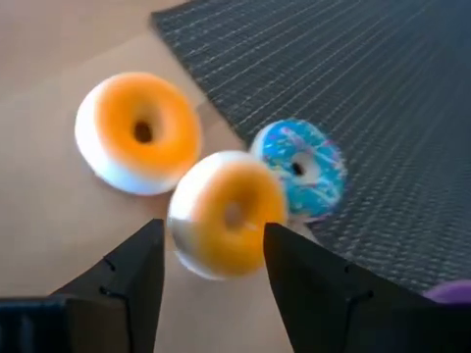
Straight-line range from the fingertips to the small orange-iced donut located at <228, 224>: 0.6 cm.
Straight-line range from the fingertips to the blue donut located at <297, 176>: 6.7 cm.
